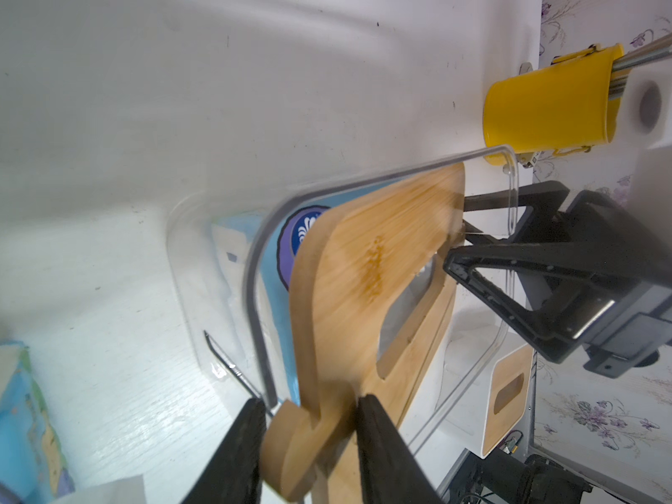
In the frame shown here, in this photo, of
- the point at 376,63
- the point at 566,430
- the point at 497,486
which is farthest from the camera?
the point at 566,430

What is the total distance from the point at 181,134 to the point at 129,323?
3.85 inches

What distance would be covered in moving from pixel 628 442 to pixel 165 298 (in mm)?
970

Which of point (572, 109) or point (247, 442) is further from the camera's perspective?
point (572, 109)

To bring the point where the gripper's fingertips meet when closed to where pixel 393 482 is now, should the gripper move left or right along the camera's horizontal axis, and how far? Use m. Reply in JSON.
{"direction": "right", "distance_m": 0.020}

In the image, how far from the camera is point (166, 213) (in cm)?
14.5

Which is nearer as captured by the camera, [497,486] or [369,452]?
[369,452]

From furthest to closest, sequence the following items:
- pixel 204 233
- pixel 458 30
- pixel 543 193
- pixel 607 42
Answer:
pixel 607 42 → pixel 458 30 → pixel 543 193 → pixel 204 233

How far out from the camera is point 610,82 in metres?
0.304

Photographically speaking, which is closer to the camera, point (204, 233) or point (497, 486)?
point (204, 233)

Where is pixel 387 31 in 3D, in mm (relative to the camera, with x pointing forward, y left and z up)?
(247, -44, 179)

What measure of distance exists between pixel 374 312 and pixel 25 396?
0.413 feet

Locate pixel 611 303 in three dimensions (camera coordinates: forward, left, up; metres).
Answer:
(0.156, -0.139, -0.024)

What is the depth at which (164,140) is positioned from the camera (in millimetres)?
141

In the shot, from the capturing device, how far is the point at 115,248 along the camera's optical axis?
13.2 centimetres

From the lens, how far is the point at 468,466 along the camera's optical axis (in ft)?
1.603

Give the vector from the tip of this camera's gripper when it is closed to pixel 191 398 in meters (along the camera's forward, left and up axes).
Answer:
(0.071, 0.081, -0.035)

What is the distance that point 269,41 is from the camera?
6.85 inches

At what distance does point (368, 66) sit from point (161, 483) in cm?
31.2

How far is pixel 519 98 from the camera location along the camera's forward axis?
0.362 metres

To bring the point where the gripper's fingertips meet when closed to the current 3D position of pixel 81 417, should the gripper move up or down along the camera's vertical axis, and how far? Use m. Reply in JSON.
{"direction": "down", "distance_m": 0.027}

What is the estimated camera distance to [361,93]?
23.4 cm

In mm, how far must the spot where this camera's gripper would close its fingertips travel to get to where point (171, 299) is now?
105

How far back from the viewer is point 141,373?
146 mm

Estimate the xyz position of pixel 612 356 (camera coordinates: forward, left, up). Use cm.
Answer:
(15.6, -13.9, -4.9)

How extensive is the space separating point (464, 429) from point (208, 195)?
0.404 m
